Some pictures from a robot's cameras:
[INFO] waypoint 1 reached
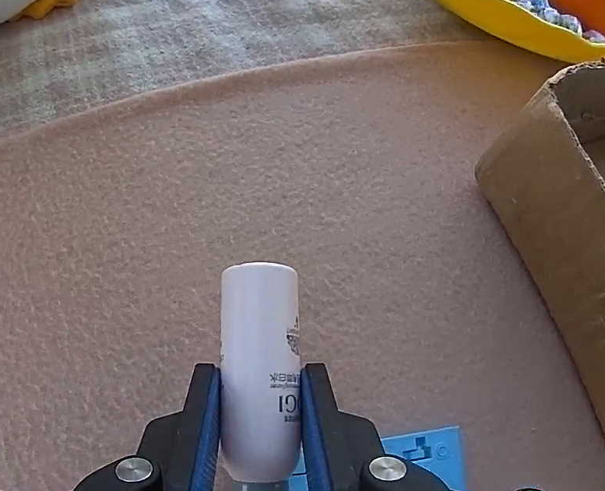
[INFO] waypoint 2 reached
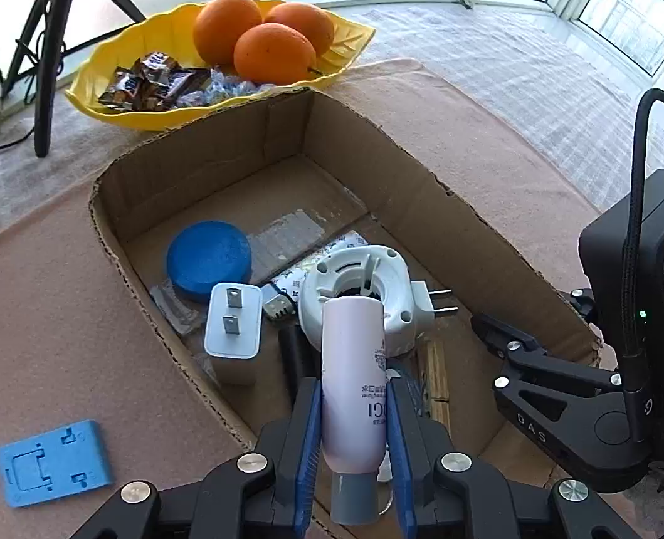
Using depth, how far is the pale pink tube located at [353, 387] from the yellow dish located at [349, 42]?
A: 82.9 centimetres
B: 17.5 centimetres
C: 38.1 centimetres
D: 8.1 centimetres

C

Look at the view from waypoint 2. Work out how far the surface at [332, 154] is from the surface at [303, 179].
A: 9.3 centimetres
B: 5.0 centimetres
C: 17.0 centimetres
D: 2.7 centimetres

D

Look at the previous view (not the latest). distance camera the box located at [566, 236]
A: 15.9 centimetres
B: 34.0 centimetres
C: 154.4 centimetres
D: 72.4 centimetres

A

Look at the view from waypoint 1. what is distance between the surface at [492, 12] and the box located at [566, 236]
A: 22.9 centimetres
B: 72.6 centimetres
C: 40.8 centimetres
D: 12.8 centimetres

D

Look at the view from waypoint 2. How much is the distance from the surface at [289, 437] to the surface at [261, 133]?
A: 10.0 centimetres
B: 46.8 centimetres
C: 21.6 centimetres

C

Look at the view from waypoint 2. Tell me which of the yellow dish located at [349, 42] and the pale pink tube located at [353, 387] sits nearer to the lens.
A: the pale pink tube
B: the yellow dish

A

